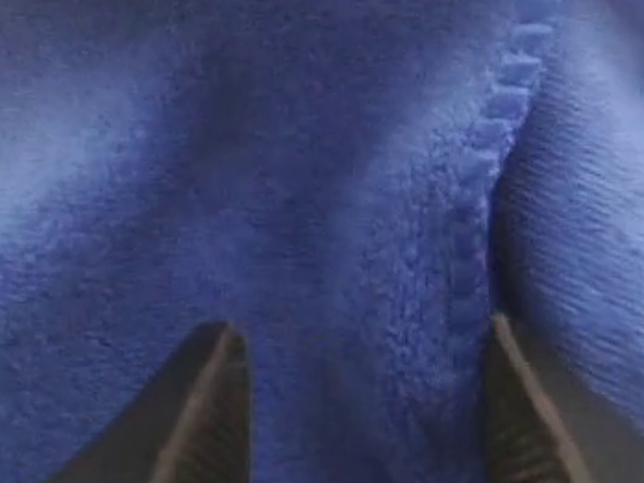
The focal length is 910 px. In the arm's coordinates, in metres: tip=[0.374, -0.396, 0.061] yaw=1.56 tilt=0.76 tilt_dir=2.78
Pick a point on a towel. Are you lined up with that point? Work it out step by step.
Towel: at (321, 76)
Where the gripper would land if it went straight down: (342, 394)
Offset right in the picture ~ -0.008 m
Offset up in the picture ~ 0.042 m
Picture right, in the arm's axes = (cos(yaw), sin(yaw)) = (cos(1.56), sin(1.56)) = (0.011, 1.000)
Picture up, in the arm's axes = (-sin(yaw), cos(yaw)) = (-1.000, 0.011)
Move = offset right * picture right + offset up * picture up = -0.008 * (0.011, 1.000) + 0.042 * (-1.000, 0.011) = (-0.042, -0.008) m
New position = tip + move = (0.374, -0.396) + (-0.042, -0.008) = (0.332, -0.404) m
Distance to move = sqrt((-0.042)**2 + (-0.008)**2) = 0.043 m
Lined up (within 0.02 m)? 0.043 >= 0.02, so no
